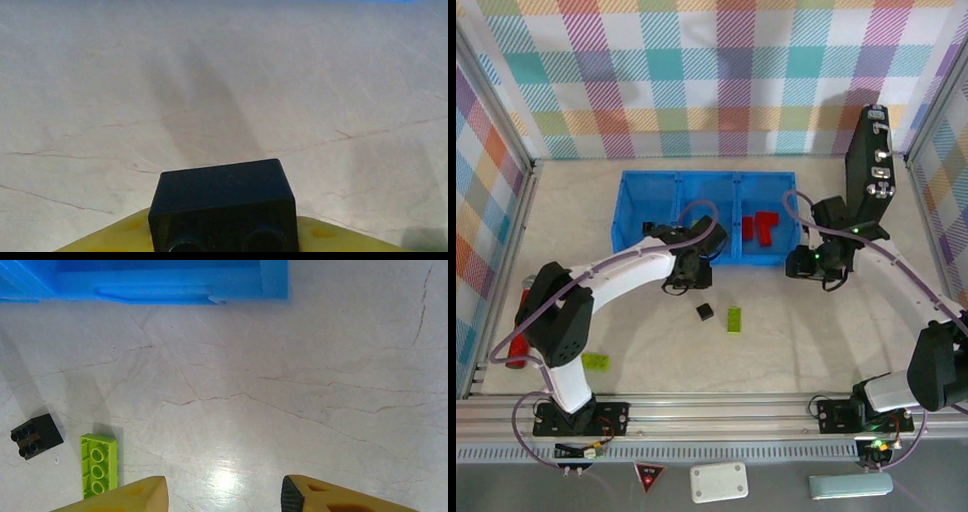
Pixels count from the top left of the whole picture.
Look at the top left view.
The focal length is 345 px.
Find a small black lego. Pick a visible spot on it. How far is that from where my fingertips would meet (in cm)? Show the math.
Where the fingertips would meet: at (231, 233), depth ≈ 9.3 cm
Small black lego: at (222, 229), depth ≈ 7.3 cm
Forward = object depth − fingertip depth = 7.3 − 9.3 = -2.0 cm
Right of the fingertips ≈ -0.2 cm
Down from the fingertips ≈ -0.8 cm
Total distance = √(forward² + right² + down²) = √((-2.0)² + (-0.2)² + (-0.8)²) = 2.2 cm
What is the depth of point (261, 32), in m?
0.148
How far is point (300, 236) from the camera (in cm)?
7.6
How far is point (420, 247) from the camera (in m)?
0.167
